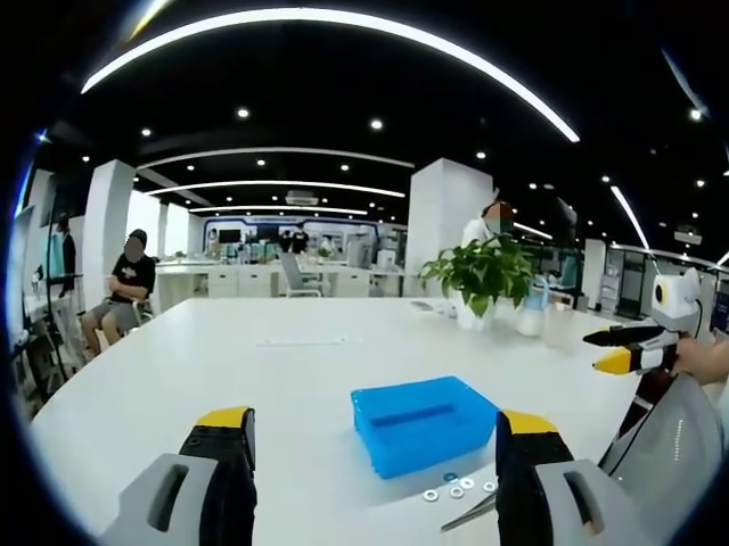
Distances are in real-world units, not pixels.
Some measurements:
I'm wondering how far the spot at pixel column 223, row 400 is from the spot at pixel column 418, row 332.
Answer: Best guess: 575 millimeters.
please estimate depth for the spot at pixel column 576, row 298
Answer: Estimated at 1423 millimeters.
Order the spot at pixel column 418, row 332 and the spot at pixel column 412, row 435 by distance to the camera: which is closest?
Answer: That would be the spot at pixel column 412, row 435.
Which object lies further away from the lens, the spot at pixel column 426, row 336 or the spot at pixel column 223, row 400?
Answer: Probably the spot at pixel column 426, row 336.
